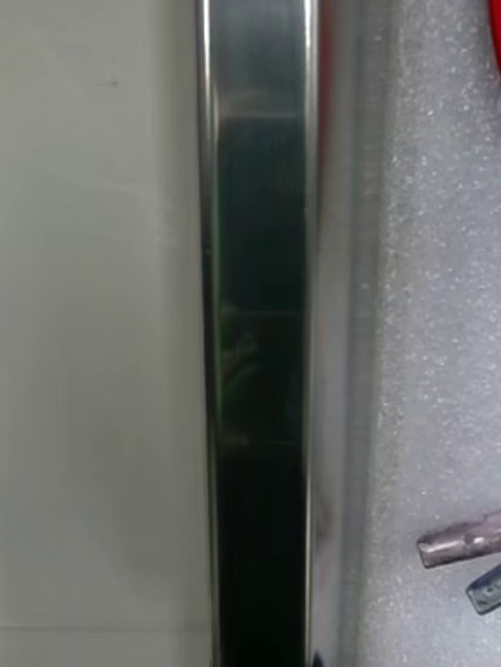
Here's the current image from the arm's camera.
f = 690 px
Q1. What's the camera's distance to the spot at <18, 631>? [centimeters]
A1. 12.0 cm.

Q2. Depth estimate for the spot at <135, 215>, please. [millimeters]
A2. 101 mm.

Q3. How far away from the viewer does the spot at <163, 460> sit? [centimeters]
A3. 11.0 cm.

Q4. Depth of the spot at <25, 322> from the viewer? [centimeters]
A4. 10.6 cm.

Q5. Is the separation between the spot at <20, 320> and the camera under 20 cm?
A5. Yes.

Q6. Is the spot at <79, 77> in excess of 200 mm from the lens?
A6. No.

